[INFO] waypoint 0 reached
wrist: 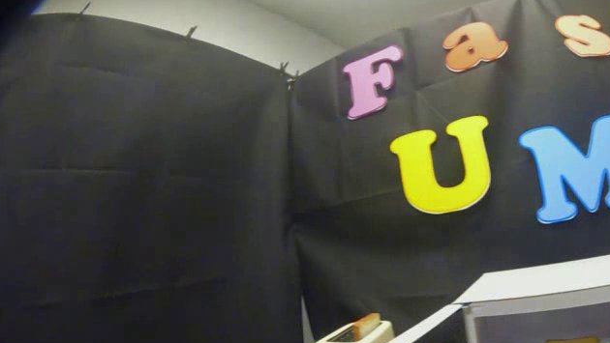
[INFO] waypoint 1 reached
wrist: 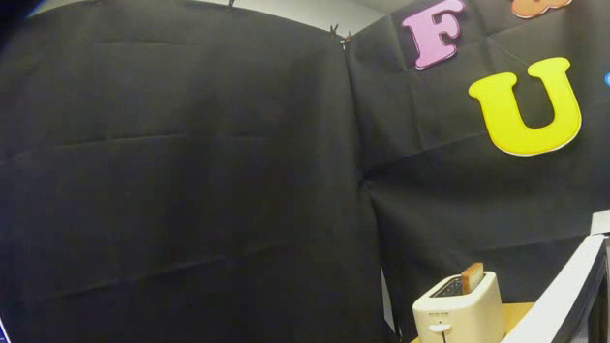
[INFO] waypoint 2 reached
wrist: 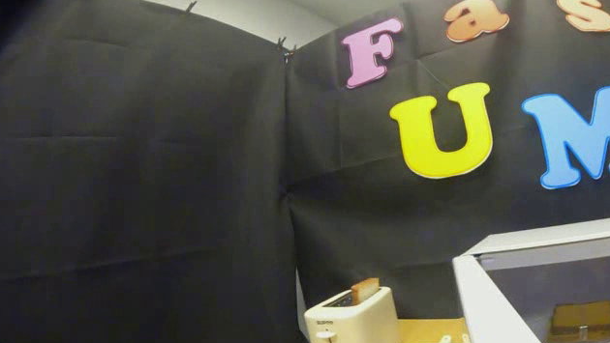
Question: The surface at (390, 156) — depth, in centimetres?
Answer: 96.6 centimetres.

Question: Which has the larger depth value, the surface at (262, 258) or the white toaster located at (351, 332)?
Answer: The surface at (262, 258).

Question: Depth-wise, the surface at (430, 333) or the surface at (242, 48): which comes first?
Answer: The surface at (430, 333).

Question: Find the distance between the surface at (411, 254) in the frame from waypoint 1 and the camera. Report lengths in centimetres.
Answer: 98.0 centimetres.

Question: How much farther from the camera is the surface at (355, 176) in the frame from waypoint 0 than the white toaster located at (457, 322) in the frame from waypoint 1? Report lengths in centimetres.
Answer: 68.8 centimetres.

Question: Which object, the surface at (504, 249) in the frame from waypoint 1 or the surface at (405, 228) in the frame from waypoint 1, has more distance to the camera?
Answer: The surface at (405, 228) in the frame from waypoint 1.

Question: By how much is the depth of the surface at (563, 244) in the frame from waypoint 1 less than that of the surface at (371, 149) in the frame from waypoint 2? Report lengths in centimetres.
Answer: 42.7 centimetres.

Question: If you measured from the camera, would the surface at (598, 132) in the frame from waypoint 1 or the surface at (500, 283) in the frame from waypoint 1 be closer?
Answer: The surface at (598, 132) in the frame from waypoint 1.

